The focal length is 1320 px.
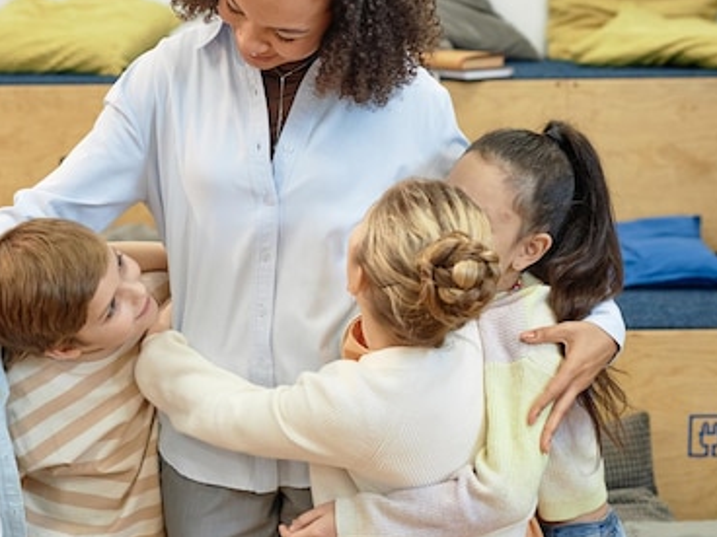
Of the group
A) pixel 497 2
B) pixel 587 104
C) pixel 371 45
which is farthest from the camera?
pixel 497 2

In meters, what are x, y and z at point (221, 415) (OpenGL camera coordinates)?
(-0.16, -0.17, -1.51)

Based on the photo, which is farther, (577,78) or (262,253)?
(577,78)

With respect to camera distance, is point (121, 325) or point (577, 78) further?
point (577, 78)

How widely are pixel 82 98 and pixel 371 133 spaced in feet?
5.78

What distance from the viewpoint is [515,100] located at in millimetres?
3247

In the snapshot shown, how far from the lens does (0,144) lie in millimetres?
3180

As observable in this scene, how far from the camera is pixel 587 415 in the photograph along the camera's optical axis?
5.48 feet

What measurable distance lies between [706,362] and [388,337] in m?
1.42

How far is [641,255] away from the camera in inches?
116

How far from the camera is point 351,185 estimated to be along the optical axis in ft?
5.04

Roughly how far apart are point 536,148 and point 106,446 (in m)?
0.65

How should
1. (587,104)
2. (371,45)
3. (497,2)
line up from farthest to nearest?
(497,2) > (587,104) > (371,45)

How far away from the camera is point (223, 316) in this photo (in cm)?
157

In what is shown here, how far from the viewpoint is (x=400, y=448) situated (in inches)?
57.9

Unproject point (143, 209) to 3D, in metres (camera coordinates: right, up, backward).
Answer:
(-0.53, 0.15, -3.19)

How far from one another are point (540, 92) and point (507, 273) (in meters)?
1.68

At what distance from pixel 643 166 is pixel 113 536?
195 cm

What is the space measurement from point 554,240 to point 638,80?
1.67 metres

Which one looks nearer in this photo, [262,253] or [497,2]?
[262,253]

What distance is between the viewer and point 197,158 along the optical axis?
1.54 m

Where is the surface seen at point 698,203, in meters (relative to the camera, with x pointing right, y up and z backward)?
(0.84, 0.16, -3.27)

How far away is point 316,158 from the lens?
1.53m
